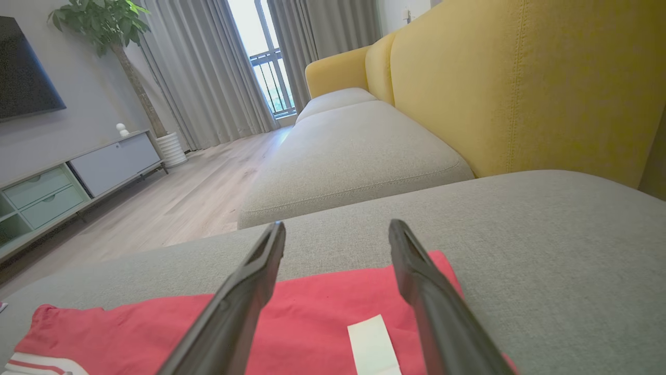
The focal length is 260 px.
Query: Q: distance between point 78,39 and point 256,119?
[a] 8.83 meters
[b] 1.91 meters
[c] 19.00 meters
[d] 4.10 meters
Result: [b] 1.91 meters
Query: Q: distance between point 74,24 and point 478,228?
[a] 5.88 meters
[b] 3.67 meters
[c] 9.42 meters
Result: [b] 3.67 meters
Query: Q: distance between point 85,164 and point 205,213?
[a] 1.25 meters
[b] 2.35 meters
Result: [a] 1.25 meters
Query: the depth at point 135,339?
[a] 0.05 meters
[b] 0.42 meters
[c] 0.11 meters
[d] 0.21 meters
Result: [d] 0.21 meters
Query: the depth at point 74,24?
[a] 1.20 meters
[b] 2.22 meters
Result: [b] 2.22 meters
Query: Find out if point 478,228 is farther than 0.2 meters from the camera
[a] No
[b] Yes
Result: [b] Yes
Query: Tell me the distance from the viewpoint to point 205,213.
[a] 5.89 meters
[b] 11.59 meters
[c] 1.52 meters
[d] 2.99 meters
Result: [c] 1.52 meters
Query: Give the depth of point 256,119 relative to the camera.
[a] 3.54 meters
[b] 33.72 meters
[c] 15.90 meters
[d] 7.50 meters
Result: [a] 3.54 meters
